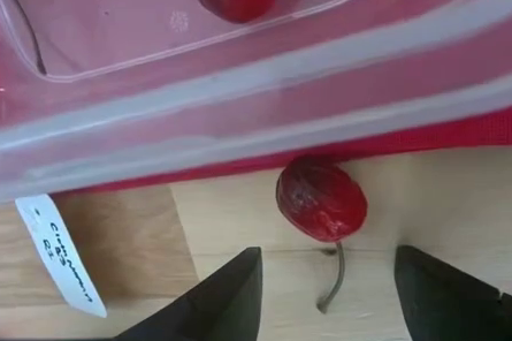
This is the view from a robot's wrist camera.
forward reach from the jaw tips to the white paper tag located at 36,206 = 2 cm
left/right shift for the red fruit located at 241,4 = left 2 cm
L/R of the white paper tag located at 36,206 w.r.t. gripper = left
